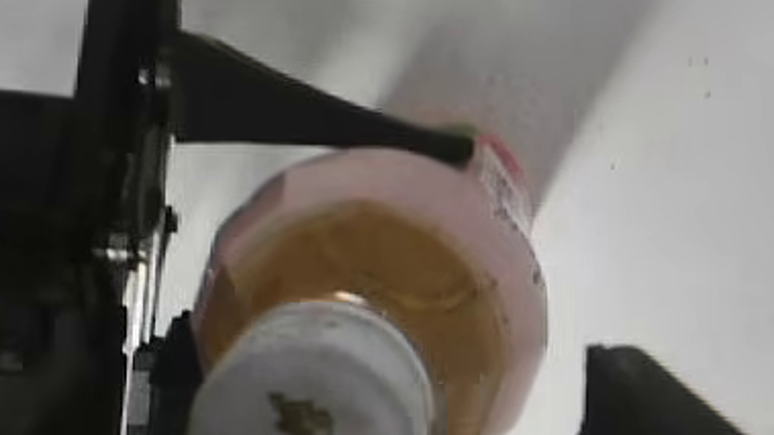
1. If the image is rotated 180 degrees, which side of the bottle shoulder seen at (482,284) does the cap seen at (305,425) end up on: left or right?
Right
2. If the gripper were directly over the cap seen at (305,425) but should be over the bottle shoulder seen at (482,284), which way should it shift to correct the error, left or right?
Right
